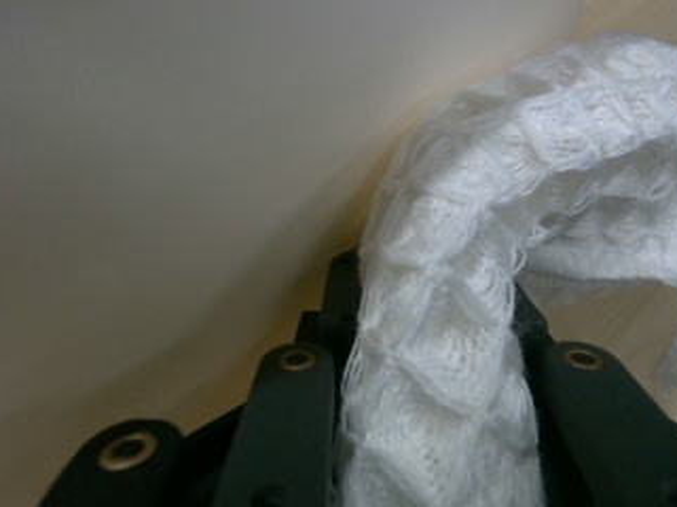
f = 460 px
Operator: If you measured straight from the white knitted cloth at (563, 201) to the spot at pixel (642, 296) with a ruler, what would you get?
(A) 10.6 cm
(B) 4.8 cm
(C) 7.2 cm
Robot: A
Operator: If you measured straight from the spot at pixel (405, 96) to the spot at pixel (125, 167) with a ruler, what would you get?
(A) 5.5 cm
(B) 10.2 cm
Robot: A
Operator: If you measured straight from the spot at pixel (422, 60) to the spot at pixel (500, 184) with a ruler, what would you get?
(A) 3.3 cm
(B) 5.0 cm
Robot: A
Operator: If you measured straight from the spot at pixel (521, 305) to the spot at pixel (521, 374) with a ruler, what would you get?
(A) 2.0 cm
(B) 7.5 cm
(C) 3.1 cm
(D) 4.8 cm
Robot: A
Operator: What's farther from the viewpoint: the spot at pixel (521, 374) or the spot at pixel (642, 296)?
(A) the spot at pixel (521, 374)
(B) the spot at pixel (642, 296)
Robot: B
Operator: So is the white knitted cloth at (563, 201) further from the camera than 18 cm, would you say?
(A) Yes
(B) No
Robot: B
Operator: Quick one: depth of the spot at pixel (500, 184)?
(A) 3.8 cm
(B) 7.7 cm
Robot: B
